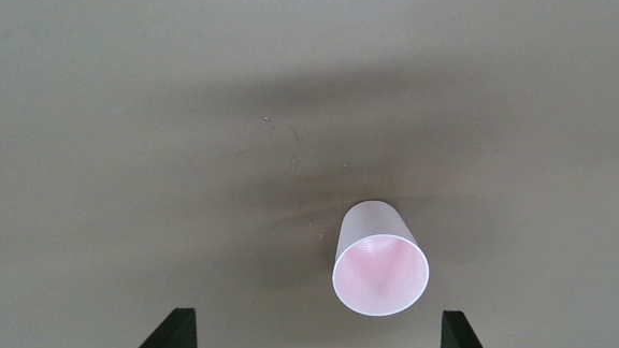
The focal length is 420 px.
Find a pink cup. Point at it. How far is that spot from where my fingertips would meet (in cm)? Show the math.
Where the fingertips would meet: at (321, 319), depth ~ 16.4 cm
Pink cup: at (371, 289), depth ~ 36.0 cm
Forward = object depth - fingertip depth = 36.0 - 16.4 = 19.6 cm
Right of the fingertips ~ 3.1 cm
Down from the fingertips ~ 4.8 cm
Straight-line distance = sqrt(forward**2 + right**2 + down**2) = sqrt(19.6**2 + 3.1**2 + 4.8**2) = 20.4 cm
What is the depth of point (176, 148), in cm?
36.1
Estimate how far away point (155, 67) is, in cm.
33.6
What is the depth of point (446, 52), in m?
0.344
